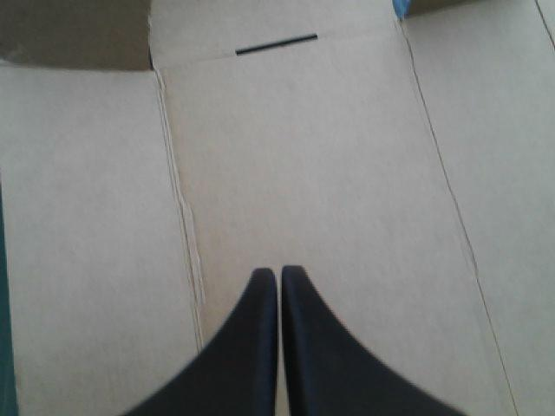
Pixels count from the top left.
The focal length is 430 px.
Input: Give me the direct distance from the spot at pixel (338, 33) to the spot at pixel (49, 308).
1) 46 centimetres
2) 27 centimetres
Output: 2
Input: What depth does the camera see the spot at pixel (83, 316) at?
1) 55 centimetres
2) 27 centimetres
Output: 2
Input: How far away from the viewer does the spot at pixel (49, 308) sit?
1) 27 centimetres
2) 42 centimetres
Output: 1
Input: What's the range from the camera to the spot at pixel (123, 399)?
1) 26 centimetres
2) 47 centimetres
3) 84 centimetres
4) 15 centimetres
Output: 1
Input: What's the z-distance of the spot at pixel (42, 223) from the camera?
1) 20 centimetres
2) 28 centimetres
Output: 2
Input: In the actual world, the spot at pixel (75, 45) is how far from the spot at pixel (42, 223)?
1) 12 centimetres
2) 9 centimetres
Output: 1
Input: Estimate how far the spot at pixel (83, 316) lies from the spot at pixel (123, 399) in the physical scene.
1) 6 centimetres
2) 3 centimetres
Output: 1
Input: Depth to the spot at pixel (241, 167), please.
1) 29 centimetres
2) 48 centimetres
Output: 1
